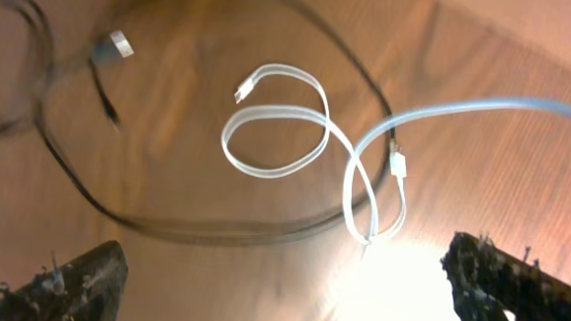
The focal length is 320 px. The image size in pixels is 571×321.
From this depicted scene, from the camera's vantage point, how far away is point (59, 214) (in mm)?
331

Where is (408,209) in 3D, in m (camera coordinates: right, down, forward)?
(0.129, 0.052, 0.341)

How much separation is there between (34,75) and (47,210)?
0.469ft

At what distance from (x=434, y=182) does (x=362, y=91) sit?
12.2 centimetres

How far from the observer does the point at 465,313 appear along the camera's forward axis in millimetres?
89

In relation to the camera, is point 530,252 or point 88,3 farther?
point 530,252

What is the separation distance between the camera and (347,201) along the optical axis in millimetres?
338

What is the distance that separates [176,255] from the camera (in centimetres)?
33.6

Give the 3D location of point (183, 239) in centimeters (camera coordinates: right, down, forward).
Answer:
(-10.8, 8.3, 33.6)

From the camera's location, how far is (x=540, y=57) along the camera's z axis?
0.338m

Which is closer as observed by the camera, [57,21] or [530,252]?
[57,21]

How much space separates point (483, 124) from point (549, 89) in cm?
7.9

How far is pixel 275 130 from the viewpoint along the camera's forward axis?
0.333m

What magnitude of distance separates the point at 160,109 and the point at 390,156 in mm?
245

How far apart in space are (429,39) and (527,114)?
130 mm

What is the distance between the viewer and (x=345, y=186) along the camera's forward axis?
1.108ft

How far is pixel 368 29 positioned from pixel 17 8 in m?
0.367

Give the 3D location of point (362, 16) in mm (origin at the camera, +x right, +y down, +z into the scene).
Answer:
(79, -150, 330)

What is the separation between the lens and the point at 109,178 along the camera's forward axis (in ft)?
1.086

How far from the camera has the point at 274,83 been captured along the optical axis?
33.1 cm
